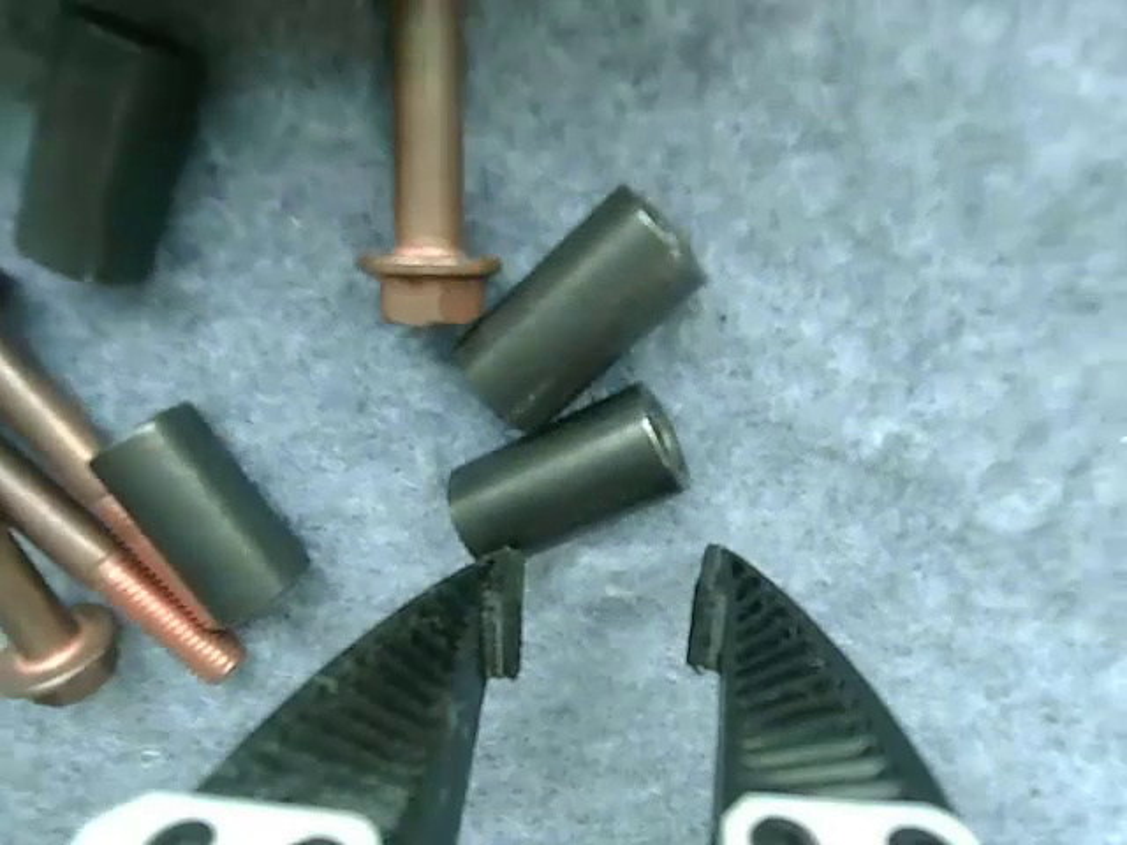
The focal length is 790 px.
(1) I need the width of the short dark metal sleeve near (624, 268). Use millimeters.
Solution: 16 millimeters
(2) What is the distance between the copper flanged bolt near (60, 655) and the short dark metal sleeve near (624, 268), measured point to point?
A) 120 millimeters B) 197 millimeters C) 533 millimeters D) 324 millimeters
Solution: A
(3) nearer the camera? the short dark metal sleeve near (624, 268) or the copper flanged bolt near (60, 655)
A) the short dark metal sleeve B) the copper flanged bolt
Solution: A
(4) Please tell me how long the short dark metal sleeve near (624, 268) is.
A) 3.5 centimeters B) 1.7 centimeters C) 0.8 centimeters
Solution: A
